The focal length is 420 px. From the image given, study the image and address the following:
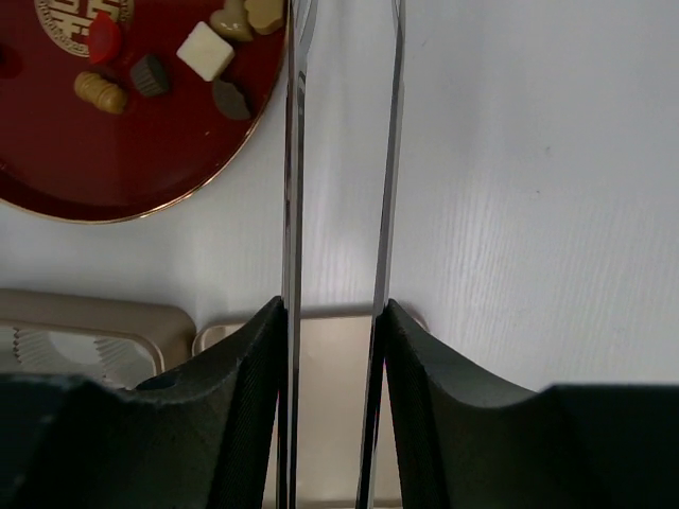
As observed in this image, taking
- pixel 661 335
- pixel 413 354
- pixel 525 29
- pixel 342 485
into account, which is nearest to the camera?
pixel 413 354

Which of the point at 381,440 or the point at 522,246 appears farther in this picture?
the point at 381,440

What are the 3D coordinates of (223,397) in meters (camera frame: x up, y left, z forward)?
(-0.024, 0.020, 0.069)

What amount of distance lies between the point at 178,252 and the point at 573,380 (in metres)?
0.316

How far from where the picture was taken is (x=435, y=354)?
0.308 feet

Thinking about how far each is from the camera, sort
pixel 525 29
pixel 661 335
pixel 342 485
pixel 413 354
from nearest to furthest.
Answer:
1. pixel 413 354
2. pixel 525 29
3. pixel 661 335
4. pixel 342 485

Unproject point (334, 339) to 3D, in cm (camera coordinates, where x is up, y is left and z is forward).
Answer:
(-6.6, 0.5, 32.0)

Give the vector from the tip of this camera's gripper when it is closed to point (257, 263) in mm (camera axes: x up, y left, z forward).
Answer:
(11, 61, 165)

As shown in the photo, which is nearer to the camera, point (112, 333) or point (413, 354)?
point (413, 354)

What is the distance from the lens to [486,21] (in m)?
0.265

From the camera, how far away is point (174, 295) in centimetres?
32.5

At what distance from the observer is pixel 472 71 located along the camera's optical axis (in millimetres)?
272

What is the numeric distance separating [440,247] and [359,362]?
0.108 meters

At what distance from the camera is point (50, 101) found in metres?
0.297

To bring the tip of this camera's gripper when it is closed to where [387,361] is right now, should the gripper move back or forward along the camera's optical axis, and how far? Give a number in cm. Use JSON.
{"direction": "back", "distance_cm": 2.4}

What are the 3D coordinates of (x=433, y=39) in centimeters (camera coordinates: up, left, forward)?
(14.0, -6.0, 27.0)

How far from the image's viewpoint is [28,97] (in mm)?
298

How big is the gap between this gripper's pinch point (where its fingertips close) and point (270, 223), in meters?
0.170

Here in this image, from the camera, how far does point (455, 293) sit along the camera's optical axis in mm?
307

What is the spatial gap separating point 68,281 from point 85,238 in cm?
4.1

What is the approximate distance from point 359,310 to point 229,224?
0.382ft

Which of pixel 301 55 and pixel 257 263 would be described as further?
pixel 257 263

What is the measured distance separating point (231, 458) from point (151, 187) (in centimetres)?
27.3

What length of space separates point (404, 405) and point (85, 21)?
1.087 ft

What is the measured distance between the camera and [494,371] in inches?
12.49

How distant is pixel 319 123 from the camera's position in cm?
28.8

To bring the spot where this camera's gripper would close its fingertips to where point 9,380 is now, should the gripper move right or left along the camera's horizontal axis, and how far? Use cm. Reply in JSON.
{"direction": "left", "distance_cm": 2.5}
